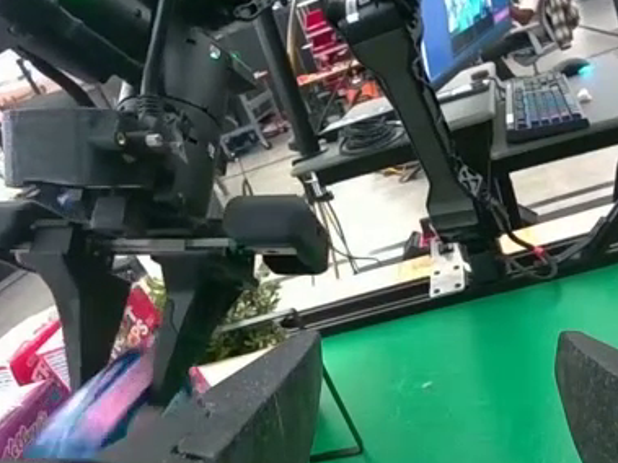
farther item, the spot at pixel x=36, y=7 vs the spot at pixel x=473, y=408: spot at pixel x=473, y=408
the spot at pixel x=542, y=206 or the spot at pixel x=123, y=450 farther away: spot at pixel x=542, y=206
nearer to lens (the spot at pixel x=455, y=232 / the spot at pixel x=488, y=75): spot at pixel x=455, y=232
the spot at pixel x=344, y=149 observed depth (mm): 1148
d(the spot at pixel x=36, y=7, the spot at pixel x=455, y=232) (mm): 518
